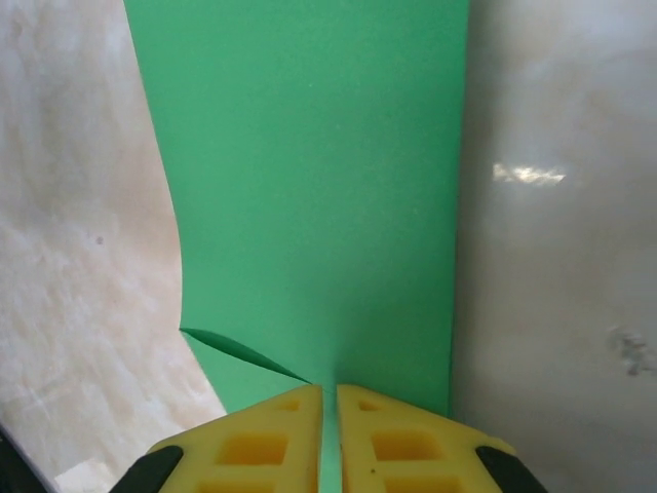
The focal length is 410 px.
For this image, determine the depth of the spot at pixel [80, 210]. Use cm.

17.1

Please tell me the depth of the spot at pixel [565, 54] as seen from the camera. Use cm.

6.5

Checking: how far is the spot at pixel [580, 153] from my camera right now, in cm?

6.6

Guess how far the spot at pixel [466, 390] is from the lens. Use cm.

8.3

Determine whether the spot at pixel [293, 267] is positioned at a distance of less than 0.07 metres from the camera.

no

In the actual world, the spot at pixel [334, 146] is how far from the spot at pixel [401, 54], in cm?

2.1

